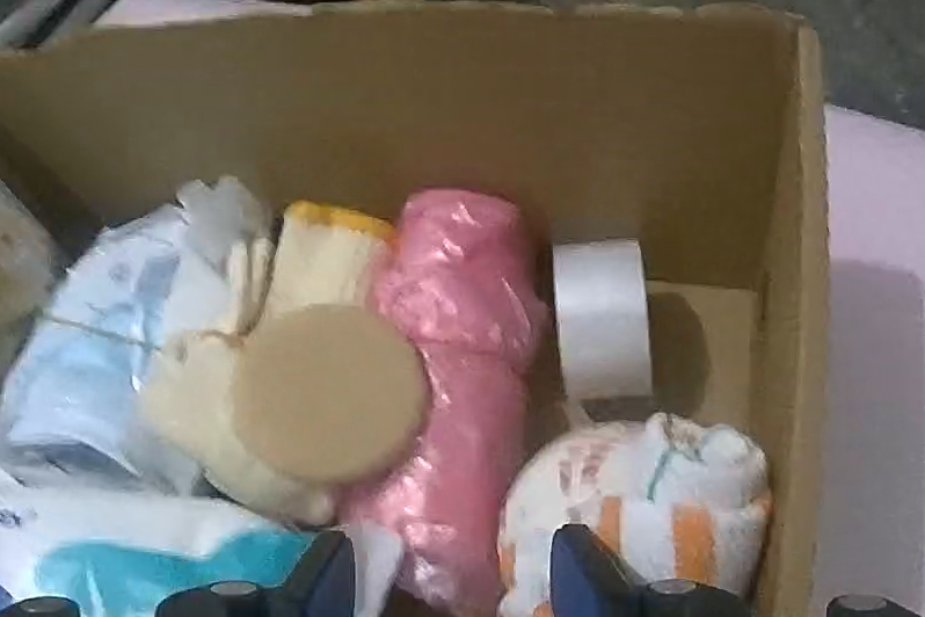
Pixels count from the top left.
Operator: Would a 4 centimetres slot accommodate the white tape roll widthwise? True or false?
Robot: True.
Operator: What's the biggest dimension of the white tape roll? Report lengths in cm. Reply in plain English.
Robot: The physical length of the white tape roll comes to roughly 4 centimetres.
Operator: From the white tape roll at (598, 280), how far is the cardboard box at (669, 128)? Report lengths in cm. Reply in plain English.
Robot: The segment joining the white tape roll at (598, 280) and the cardboard box at (669, 128) has a length of 5 centimetres.
